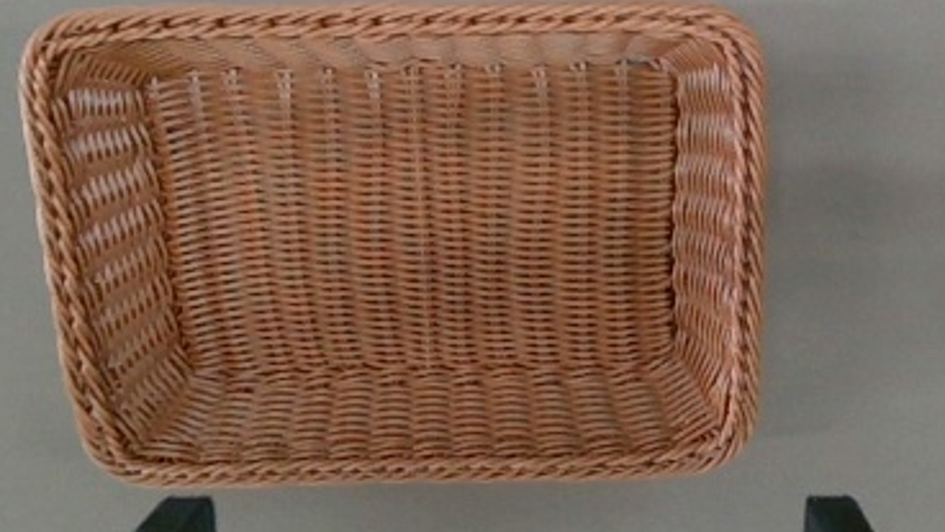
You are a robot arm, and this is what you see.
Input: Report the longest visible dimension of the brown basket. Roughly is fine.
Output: Around 34 cm, longest side.
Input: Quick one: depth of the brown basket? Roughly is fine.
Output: 54 cm.
